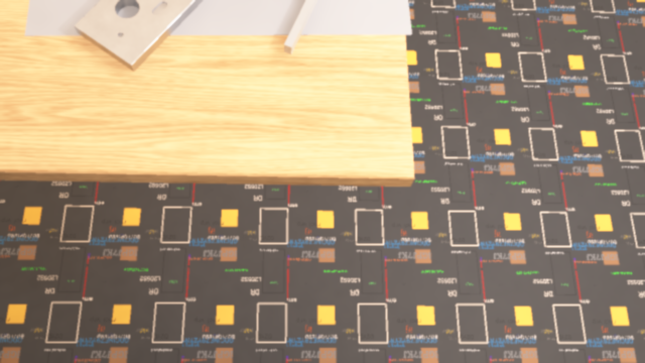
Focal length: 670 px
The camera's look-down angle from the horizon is 68 deg.
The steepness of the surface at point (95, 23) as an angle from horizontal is 0 deg.
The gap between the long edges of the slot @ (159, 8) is 1.1 cm.
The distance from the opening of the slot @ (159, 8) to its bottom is 0.3 cm.
